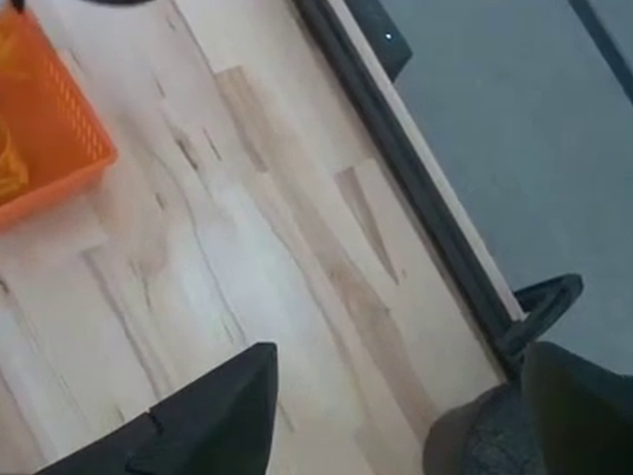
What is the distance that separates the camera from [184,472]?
62 mm

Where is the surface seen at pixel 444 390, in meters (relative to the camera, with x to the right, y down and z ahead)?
(0.102, 0.122, 0.434)

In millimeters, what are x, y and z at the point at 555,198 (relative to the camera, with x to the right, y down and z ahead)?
(677, -110, 1554)

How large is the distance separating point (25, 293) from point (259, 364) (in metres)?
0.347

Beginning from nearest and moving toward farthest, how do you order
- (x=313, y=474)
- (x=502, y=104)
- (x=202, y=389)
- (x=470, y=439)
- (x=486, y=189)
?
(x=202, y=389)
(x=470, y=439)
(x=313, y=474)
(x=486, y=189)
(x=502, y=104)

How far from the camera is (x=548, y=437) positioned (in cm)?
9.0

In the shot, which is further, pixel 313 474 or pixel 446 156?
pixel 446 156

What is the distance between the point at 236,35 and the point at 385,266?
0.228 metres

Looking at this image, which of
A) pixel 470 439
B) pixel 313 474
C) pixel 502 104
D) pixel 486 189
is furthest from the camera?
pixel 502 104

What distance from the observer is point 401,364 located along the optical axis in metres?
0.432

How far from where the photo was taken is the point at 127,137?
17.04 inches

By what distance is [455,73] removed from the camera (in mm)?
1595

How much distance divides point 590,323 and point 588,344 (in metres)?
0.057

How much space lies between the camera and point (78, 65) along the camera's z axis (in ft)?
1.447

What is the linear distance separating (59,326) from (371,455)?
0.777 ft

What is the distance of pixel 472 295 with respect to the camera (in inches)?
17.94

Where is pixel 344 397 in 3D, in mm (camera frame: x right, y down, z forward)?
(21, 120, 414)

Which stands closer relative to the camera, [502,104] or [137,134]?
[137,134]

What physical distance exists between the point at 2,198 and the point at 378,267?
0.899ft

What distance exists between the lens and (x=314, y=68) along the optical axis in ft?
1.606

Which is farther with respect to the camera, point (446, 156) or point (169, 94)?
point (446, 156)

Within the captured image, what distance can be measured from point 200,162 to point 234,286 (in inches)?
3.98

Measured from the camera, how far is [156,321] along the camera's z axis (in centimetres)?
39.9
